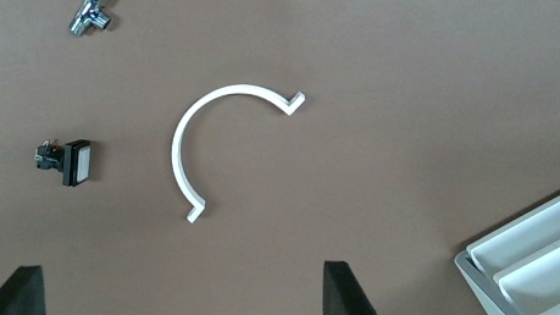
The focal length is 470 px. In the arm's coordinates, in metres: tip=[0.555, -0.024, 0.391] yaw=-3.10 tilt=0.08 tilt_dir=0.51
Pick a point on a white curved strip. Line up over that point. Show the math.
White curved strip: at (234, 89)
Where the gripper would land: (231, 105)
Gap right in the picture ≈ 0.005 m
Gap up in the picture ≈ 0.019 m
Picture right, in the arm's axes = (cos(yaw), sin(yaw)) = (cos(-3.10), sin(-3.10)) = (-0.999, -0.042)
Picture up, in the arm's axes = (-sin(yaw), cos(yaw)) = (0.042, -0.999)
Move = gap right × picture right + gap up × picture up = 0.005 × (-0.999, -0.042) + 0.019 × (0.042, -0.999) = (-0.004, -0.019) m
Goal = tip + move = (0.555, -0.024) + (-0.004, -0.019) = (0.551, -0.043) m
Distance to move = √((-0.004)² + (-0.019)²) = 0.019 m
Lined up before moving (within 0.02 m)? 0.019 < 0.02, so yes
